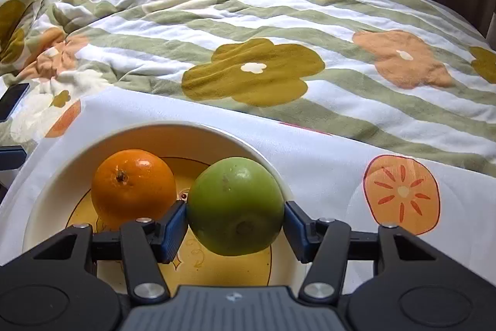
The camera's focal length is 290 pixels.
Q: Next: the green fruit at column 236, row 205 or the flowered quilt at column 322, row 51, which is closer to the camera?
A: green fruit
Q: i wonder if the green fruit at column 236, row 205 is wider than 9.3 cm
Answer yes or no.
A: No
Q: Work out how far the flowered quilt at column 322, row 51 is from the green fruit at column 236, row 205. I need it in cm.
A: 59.9
